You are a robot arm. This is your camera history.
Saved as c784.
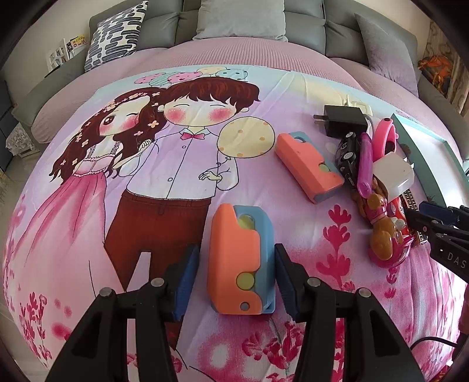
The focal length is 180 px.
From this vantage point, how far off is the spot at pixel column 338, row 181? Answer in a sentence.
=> The spot at pixel column 338, row 181 sits about 129 millimetres away.
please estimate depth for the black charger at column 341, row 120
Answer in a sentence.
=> The camera is 163 millimetres from the black charger at column 341, row 120.
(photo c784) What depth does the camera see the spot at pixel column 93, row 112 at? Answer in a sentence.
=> That's 214 millimetres.
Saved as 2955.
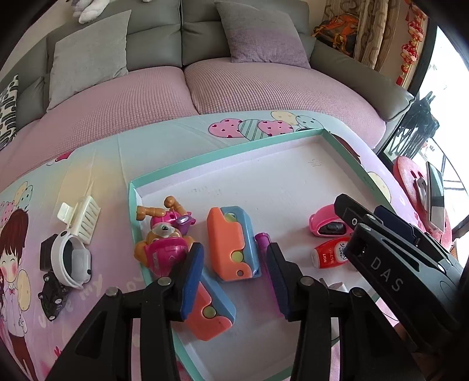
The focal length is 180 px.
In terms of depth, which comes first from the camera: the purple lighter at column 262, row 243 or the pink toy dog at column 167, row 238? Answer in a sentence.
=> The pink toy dog sits closer.
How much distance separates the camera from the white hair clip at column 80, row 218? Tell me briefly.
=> Maybe 142 millimetres.
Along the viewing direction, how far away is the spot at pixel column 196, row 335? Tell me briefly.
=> Roughly 110 millimetres from the viewpoint.
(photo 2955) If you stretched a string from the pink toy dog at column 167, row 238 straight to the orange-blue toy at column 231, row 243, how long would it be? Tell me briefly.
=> Straight line: 58 millimetres.
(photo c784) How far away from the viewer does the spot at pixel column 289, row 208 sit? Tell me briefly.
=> 136 millimetres.
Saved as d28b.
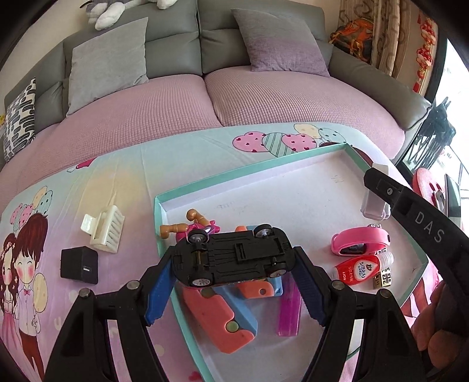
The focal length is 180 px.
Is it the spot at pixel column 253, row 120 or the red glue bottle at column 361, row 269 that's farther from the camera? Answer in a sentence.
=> The spot at pixel column 253, row 120 is deeper.
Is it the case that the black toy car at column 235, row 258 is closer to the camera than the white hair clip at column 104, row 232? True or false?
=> True.
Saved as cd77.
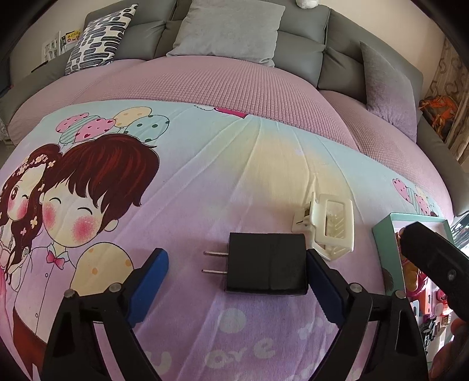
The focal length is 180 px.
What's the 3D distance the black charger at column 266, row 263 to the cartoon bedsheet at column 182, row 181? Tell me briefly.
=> 98 millimetres
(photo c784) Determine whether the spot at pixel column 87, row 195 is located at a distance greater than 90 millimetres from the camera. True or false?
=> True.
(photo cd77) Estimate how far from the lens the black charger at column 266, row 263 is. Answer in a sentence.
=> I'd say 105 millimetres.
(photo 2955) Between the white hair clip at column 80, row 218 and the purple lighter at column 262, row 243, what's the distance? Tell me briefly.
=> Somewhere around 192 millimetres.
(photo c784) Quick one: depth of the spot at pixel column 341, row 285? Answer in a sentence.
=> I'd say 103 millimetres.
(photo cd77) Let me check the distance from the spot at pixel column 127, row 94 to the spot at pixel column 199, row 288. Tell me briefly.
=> 380 millimetres or so.
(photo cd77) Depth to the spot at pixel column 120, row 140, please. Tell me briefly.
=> Close to 170 millimetres.
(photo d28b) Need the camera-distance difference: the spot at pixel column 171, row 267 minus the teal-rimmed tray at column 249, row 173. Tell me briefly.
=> -116 millimetres.
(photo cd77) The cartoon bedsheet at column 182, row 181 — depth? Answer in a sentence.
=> It's 152 millimetres away.
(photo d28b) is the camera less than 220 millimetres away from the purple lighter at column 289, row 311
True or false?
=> True.
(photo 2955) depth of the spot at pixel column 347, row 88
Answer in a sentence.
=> I'd say 559 millimetres.
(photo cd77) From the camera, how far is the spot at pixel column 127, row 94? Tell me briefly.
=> Roughly 274 millimetres from the viewpoint.
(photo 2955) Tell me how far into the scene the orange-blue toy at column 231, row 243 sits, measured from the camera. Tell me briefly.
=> About 150 millimetres.
